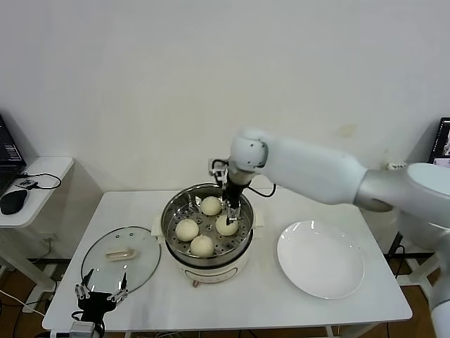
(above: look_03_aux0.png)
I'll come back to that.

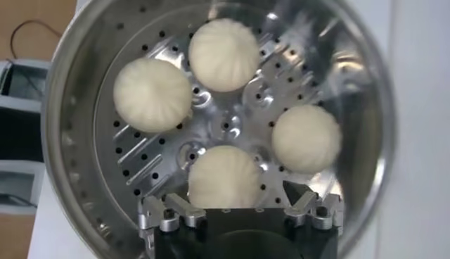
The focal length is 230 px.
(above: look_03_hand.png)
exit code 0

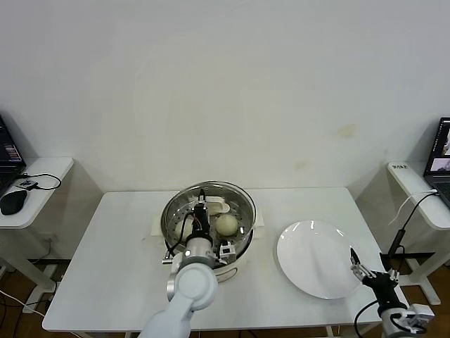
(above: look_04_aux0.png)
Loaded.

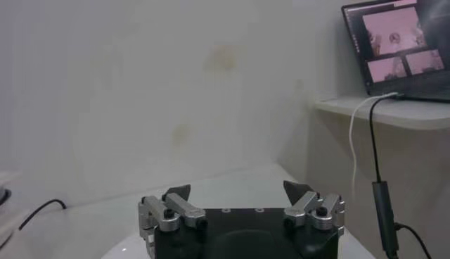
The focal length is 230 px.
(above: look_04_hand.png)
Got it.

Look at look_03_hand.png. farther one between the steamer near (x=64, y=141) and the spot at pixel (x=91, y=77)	The spot at pixel (x=91, y=77).
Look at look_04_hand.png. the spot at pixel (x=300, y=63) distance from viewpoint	0.661 m.
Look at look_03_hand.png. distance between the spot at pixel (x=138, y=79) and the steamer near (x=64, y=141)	0.077 m.
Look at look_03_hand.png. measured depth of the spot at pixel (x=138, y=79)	0.205 m.
